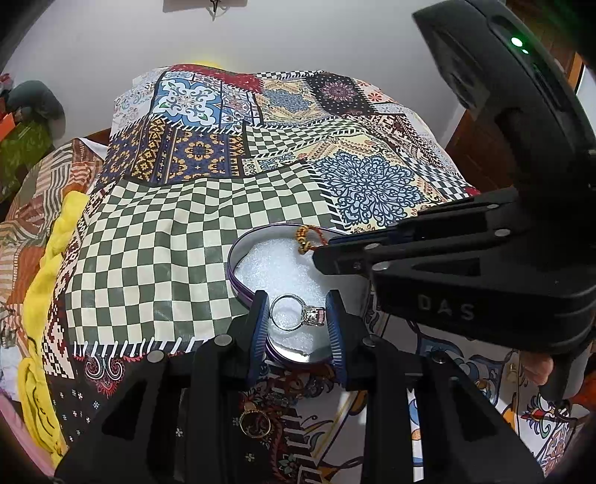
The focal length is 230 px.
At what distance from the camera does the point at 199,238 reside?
17.9 centimetres

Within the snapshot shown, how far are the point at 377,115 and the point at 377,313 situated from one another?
531 millimetres

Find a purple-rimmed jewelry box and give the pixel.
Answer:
(238, 246)

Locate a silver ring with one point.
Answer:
(296, 313)

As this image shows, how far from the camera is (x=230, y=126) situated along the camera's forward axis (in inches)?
13.23

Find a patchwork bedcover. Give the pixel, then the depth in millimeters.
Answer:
[186, 231], 180 millimeters

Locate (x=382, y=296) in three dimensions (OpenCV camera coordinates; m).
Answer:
(0.030, 0.020, 0.076)

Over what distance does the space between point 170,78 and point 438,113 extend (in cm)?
205.9

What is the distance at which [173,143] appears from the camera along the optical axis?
0.275 m

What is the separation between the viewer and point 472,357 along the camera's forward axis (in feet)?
0.368

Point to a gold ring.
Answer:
(255, 423)

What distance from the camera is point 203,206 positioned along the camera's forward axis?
0.697ft

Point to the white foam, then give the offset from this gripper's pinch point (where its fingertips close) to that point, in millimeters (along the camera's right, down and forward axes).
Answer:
(276, 268), offset (-16, -15, 28)

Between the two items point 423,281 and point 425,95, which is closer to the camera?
point 423,281

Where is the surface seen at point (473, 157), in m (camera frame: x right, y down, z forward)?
(1.508, -0.712, 1.454)

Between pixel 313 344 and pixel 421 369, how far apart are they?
7.4cm

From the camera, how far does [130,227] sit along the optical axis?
6.44 inches

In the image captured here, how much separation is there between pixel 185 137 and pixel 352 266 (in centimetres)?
31.2

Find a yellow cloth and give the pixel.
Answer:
[41, 290]

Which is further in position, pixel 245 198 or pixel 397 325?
pixel 245 198

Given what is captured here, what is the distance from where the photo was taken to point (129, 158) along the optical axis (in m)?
0.244

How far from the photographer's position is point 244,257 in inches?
6.11

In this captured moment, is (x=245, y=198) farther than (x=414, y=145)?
No
